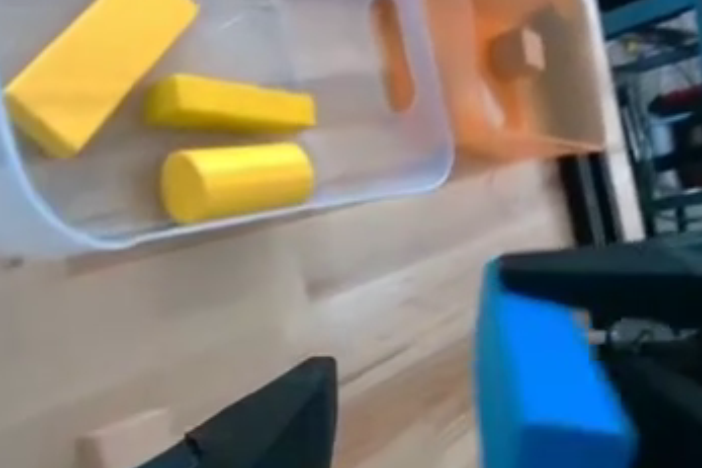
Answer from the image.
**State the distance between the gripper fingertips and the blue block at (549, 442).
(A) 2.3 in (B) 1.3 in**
(B)

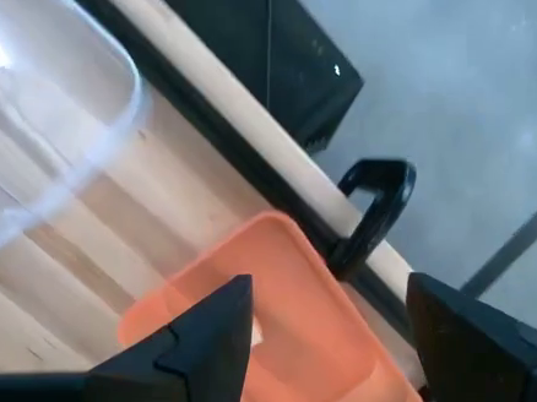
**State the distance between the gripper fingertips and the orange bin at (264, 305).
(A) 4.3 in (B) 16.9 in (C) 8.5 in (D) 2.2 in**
(C)

